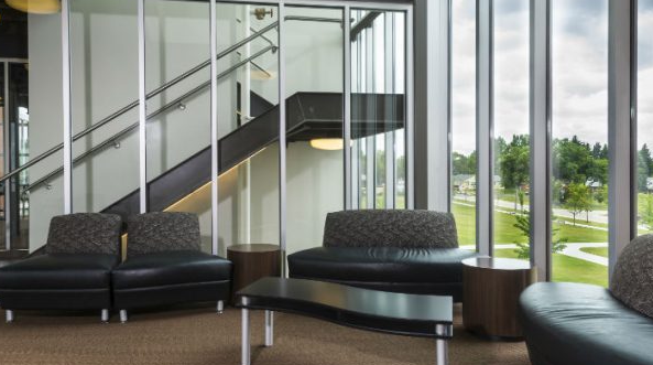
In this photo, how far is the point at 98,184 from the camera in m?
5.48

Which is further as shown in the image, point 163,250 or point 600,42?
point 163,250

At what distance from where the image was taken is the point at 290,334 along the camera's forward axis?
4.04m

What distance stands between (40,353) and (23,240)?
82.6 inches

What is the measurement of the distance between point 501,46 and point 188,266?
3334 mm

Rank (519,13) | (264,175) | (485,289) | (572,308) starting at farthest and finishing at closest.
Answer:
(264,175), (519,13), (485,289), (572,308)

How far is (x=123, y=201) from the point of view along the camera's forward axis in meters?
5.53

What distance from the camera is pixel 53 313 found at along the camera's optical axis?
4637 mm

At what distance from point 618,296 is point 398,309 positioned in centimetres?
122

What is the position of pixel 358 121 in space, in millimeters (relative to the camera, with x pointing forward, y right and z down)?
(6163, 350, -668)

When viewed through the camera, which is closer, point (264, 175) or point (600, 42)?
point (600, 42)

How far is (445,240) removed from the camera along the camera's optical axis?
5.30 meters

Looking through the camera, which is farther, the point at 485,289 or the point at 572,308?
the point at 485,289

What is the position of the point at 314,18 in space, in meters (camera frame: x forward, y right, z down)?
(6.07, -0.14, -1.78)

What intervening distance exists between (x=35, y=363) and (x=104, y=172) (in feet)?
8.24

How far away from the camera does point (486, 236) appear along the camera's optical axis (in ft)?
17.2

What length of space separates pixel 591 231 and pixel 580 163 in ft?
1.63

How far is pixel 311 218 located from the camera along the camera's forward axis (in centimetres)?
605

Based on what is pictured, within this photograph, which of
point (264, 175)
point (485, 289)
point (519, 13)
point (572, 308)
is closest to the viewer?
point (572, 308)

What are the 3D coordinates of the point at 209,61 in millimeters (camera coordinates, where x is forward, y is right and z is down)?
(5781, -1223, -1263)

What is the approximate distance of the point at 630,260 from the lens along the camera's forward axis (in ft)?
10.0

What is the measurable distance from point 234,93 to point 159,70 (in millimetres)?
798

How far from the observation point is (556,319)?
2.59m
